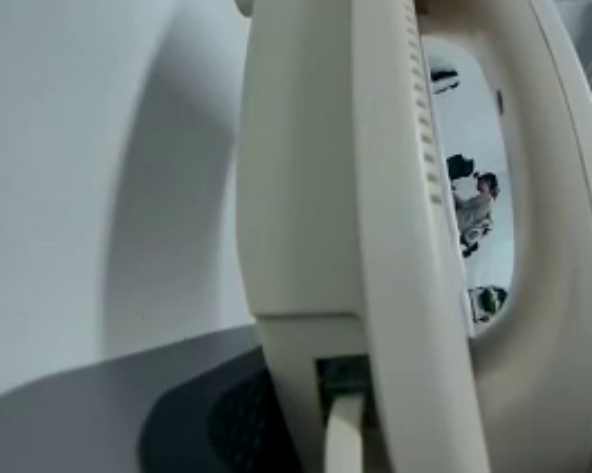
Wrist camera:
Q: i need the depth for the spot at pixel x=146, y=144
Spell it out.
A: fifteen centimetres
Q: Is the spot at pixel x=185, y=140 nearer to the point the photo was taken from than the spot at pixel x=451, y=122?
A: yes
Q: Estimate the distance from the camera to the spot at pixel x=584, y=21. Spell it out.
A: one hundred ninety-one centimetres
